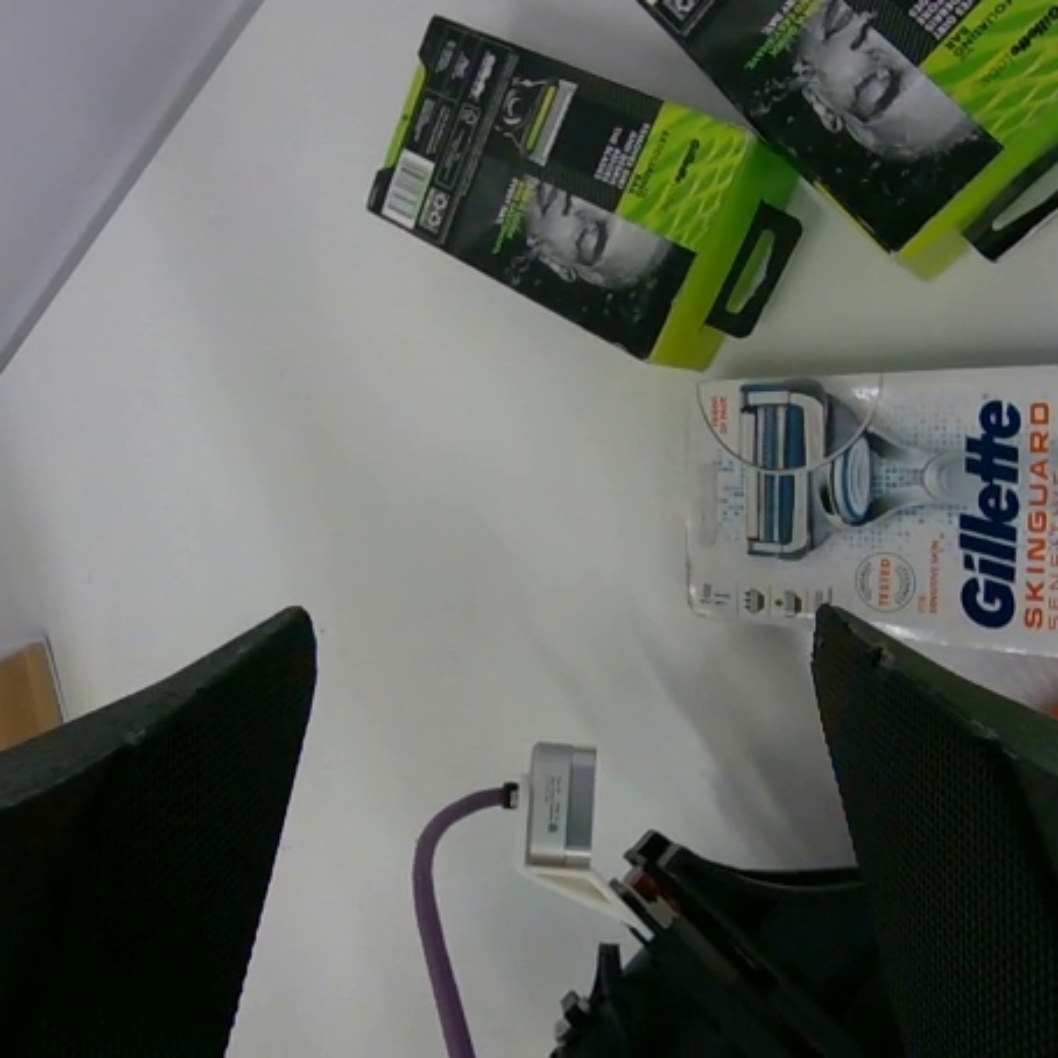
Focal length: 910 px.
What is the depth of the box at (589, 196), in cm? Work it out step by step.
True size ≈ 9.4 cm
Endpoints: (549, 308), (629, 90)
Apparent size = √((629 − 549)² + (308 − 90)²) = 232 px
Depth = focal length × true size ÷ apparent size = 910 × 9.4 ÷ 232 = 36.9 cm
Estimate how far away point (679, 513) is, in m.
0.424
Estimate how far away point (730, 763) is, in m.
0.417
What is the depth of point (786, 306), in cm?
39.0
